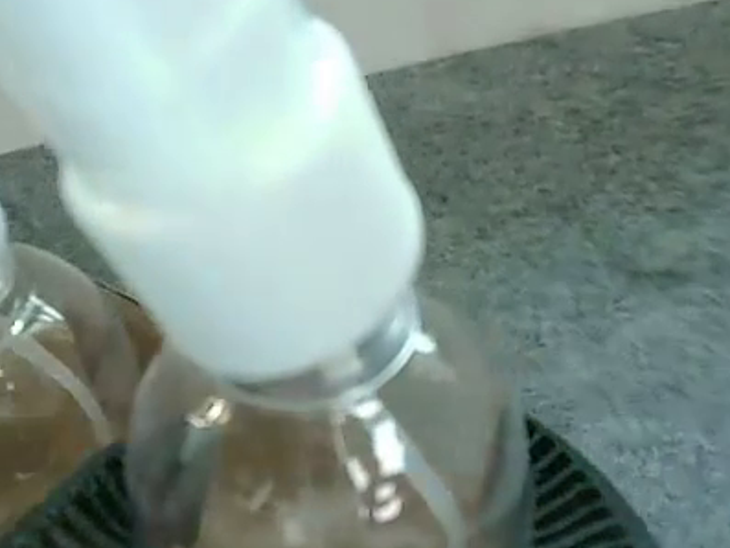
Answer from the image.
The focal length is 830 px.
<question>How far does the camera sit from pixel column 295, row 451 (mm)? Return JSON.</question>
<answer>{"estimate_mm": 87}</answer>
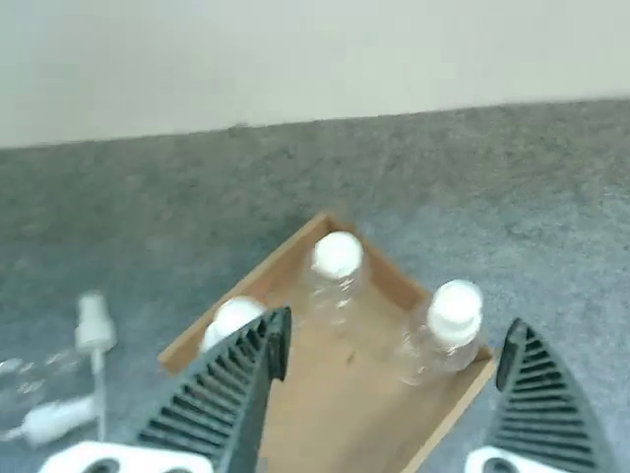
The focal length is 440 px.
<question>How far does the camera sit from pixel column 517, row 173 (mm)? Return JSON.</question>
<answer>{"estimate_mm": 383}</answer>
